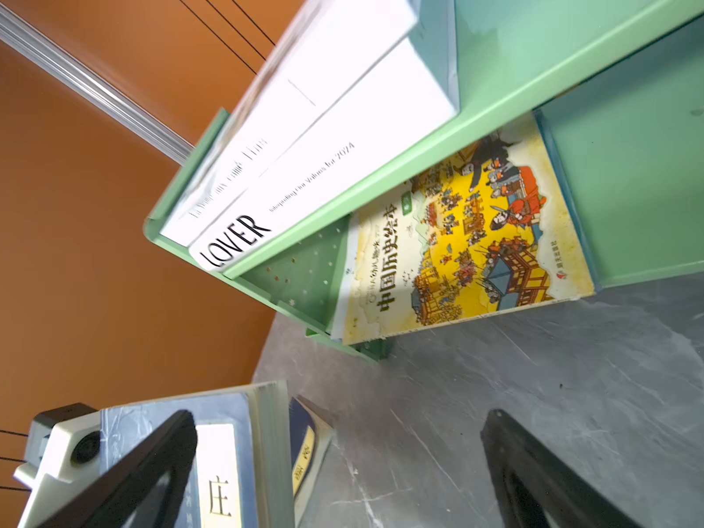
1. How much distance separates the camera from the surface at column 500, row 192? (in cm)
approximately 28.0 cm
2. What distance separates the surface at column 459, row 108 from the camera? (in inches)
approximately 5.5 in
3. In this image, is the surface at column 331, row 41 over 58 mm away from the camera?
yes
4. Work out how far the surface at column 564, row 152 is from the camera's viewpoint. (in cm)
approximately 26.8 cm
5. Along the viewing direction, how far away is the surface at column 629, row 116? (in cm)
approximately 24.2 cm
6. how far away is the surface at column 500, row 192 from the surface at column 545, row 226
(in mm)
approximately 57 mm
